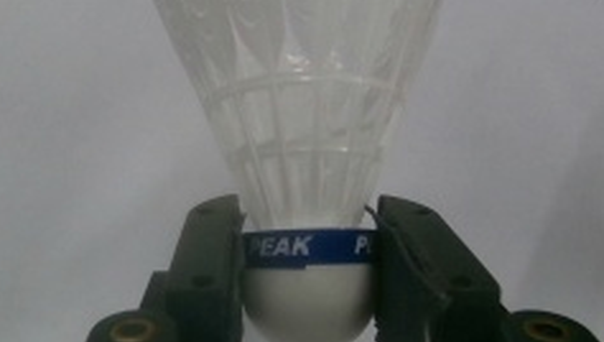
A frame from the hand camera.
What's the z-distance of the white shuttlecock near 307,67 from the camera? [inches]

3.1 inches

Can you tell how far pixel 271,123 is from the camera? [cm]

7.9 centimetres

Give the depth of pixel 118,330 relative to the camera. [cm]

6.9 centimetres

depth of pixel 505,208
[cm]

24.9 centimetres

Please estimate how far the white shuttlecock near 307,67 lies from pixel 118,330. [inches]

1.7 inches

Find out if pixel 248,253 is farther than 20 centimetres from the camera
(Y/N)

N

